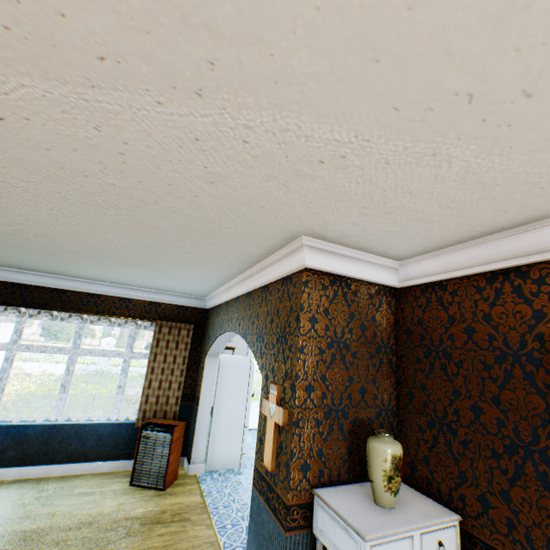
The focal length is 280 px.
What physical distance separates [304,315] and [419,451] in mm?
1414

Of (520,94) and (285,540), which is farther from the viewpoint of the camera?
(285,540)

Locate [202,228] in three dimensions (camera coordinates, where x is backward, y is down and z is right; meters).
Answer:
(-2.24, -0.38, -0.59)

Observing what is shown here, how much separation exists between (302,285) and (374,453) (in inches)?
50.9

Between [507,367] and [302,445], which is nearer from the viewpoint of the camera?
[507,367]

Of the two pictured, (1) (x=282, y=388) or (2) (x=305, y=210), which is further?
(1) (x=282, y=388)

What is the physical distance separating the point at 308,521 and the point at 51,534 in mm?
3315

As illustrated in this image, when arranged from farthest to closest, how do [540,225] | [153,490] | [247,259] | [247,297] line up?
[153,490] > [247,297] > [247,259] > [540,225]

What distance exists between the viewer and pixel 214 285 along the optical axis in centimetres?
452

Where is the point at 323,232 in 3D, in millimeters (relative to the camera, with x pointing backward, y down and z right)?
(-2107, -326, 372)

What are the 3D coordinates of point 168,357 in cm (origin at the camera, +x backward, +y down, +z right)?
(-537, 162, -207)

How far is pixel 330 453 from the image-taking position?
2.12m

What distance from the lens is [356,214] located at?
1.79m

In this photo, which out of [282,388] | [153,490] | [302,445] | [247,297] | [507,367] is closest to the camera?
[507,367]

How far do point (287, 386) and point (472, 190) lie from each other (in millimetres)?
1811

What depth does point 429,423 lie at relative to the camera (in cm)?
217

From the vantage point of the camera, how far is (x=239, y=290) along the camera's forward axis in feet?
12.6

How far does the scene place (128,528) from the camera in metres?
3.40

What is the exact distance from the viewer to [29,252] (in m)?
3.49

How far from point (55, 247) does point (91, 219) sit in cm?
139

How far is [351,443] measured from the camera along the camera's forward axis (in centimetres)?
221

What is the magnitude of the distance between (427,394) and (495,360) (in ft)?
1.98

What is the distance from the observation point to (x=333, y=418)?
219 centimetres
